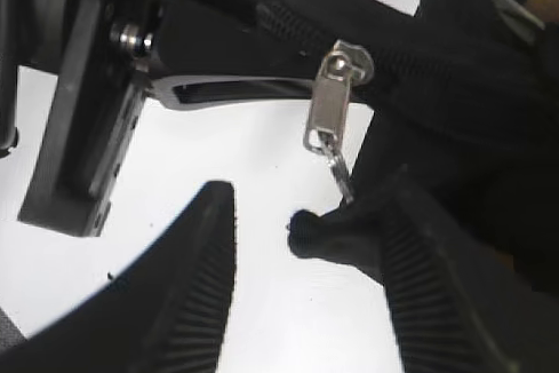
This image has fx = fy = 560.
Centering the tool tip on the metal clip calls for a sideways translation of 0.4 inches to the right.
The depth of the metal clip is 5.1 inches.
